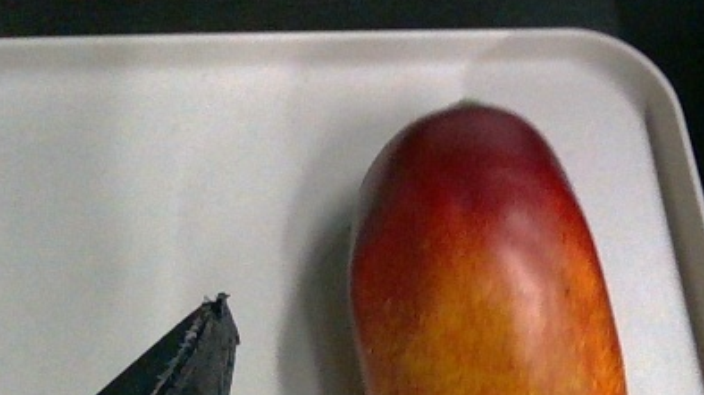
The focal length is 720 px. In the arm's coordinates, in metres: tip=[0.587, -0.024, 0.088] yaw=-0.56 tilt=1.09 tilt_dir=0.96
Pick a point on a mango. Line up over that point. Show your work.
Mango: pixel (488, 352)
Where the gripper would land: (486, 386)
Error right in the picture ≈ 0.001 m
Error up in the picture ≈ 0.006 m
Picture right, in the arm's axes = (cos(yaw), sin(yaw)) = (cos(-0.56), sin(-0.56)) = (0.847, -0.531)
Picture up, in the arm's axes = (-sin(yaw), cos(yaw)) = (0.531, 0.847)
Move = error right * picture right + error up * picture up = 0.001 * (0.847, -0.531) + 0.006 * (0.531, 0.847) = (0.004, 0.005) m
Goal = tip + move = (0.587, -0.024) + (0.004, 0.005) = (0.591, -0.019) m
Distance to move = sqrt(0.004^2 + 0.005^2) = 0.006 m
Lined up to begin with (within 0.02 m)? 0.006 < 0.02, so yes
